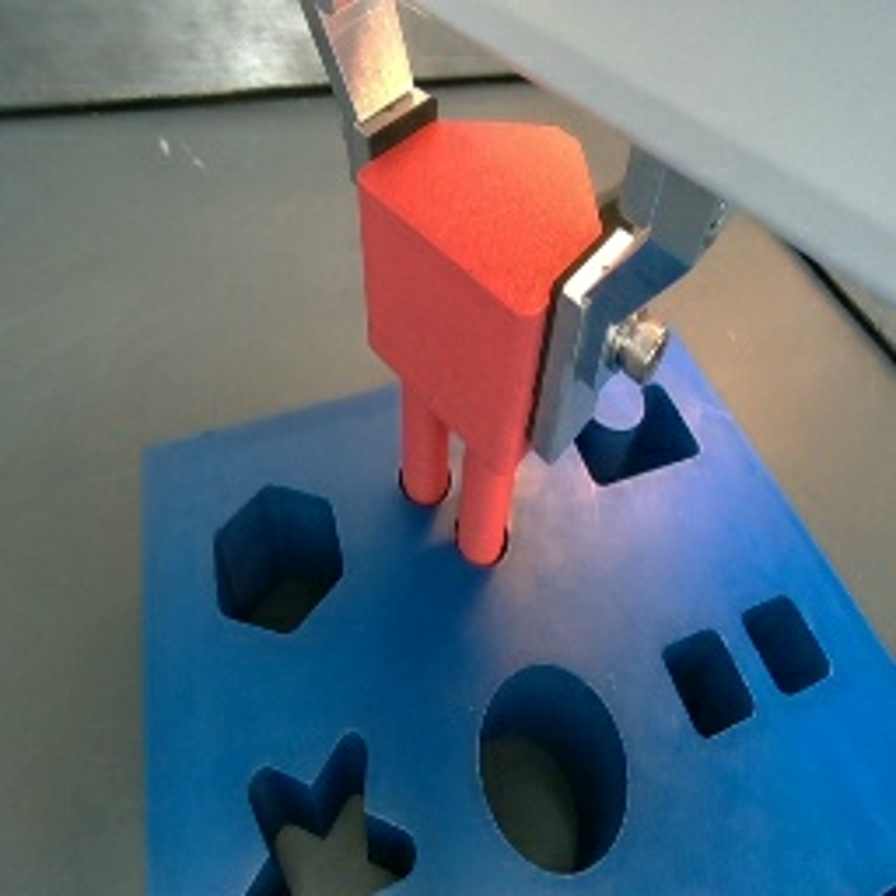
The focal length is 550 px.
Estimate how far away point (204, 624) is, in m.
0.164
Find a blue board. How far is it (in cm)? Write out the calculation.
Pixel: (715, 708)
Opposite edges: (145, 621), (862, 621)
Apparent span = 862 - 145 = 717 px
True span ≈ 23.4 cm
Distance from the camera = focal length × true span / apparent span = 550 × 23.4 / 717 = 17.9 cm
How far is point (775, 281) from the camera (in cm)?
36.7
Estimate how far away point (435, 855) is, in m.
0.140
